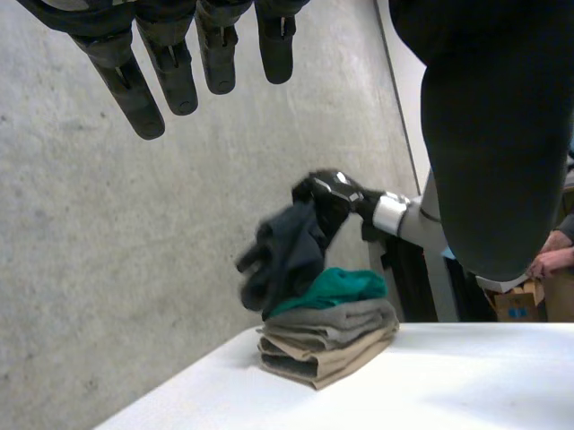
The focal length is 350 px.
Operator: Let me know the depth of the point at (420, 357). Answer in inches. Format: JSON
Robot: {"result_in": 23.3}
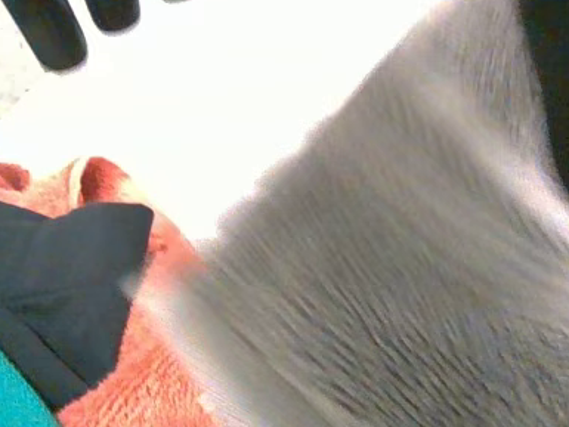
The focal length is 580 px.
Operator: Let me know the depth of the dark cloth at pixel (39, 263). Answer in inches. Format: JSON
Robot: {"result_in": 8.4}
